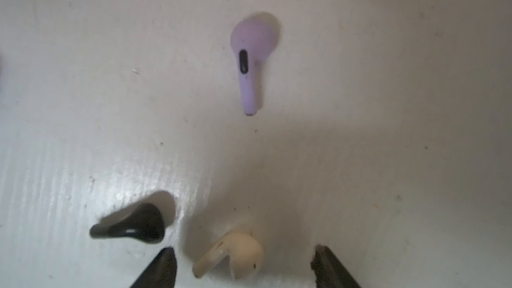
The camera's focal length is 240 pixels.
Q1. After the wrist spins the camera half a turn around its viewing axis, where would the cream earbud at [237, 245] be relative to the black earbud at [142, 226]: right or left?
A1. left

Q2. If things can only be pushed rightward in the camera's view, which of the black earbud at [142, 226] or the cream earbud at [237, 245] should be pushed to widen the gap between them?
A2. the cream earbud

